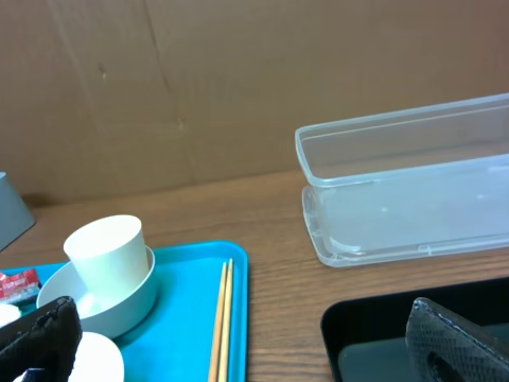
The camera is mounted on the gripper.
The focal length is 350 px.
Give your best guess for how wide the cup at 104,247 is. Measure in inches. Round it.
Probably around 3 in.
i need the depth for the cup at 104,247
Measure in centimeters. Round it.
34 cm, roughly.
